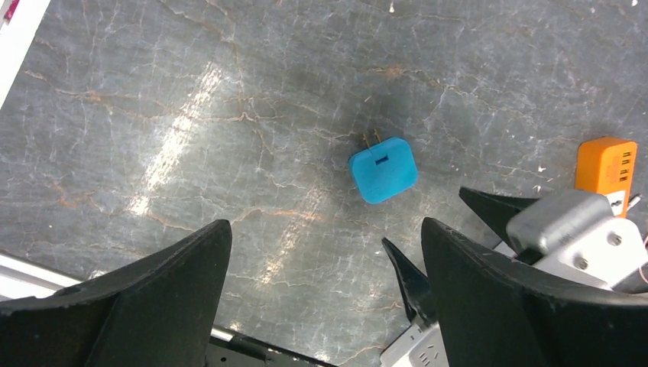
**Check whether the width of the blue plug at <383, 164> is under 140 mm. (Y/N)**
Y

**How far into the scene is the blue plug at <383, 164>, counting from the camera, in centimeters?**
33.7 cm

